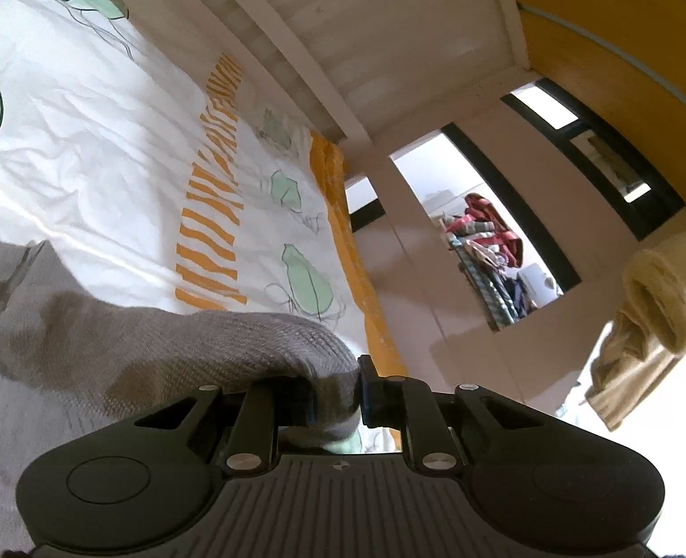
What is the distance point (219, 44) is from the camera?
0.72 m

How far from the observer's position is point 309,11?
2.595 ft

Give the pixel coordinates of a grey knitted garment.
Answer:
[123,346]

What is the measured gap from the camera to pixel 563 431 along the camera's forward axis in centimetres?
6.3

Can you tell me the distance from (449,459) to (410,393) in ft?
0.11

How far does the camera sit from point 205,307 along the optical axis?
34.7cm

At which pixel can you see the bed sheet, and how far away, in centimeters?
(123, 146), 32.0 centimeters

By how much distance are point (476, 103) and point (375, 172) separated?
1.610 ft

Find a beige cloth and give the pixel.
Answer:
[634,337]

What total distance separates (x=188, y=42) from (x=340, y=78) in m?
0.58

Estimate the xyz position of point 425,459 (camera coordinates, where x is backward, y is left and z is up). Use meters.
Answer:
(-0.060, -0.017, -0.037)

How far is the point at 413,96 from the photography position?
1.16 metres

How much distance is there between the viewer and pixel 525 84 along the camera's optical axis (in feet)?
3.28

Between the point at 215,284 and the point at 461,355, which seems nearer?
the point at 215,284

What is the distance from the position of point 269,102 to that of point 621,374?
114.3 centimetres

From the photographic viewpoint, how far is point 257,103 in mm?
833

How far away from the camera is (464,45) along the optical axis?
0.99m

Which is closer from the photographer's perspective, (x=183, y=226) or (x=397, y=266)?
(x=183, y=226)

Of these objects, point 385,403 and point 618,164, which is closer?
point 385,403

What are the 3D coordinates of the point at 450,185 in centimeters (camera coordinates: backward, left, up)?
(-164.9, -56.1, 49.1)
